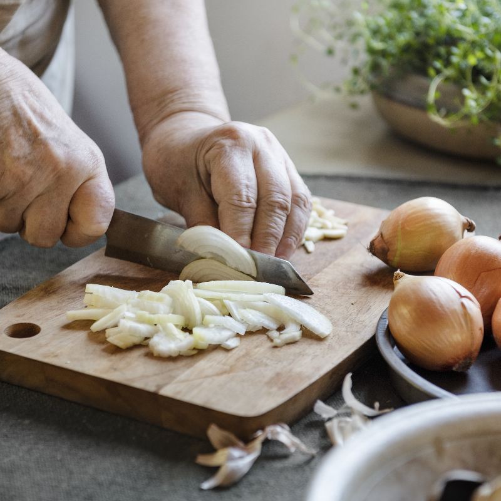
How wide do my fingers need to spread to hold the brown onion at <419, 234>? [centimeters] No need to be exact. Tell me briefly. 6 centimeters wide.
Estimate the physical length of the onion slice at <242, 287> from the picture. [centimeters] No need to be exact. Answer in a sentence. It measures roughly 7 centimeters.
how wide would u say the knife is
[centimeters] No need to be exact. Answer in a sentence. My estimate is 3 centimeters.
Estimate depth: the brown onion at <419, 234>. [centimeters] No need to be exact. Answer in a sentence. It's roughly 82 centimeters from the lens.
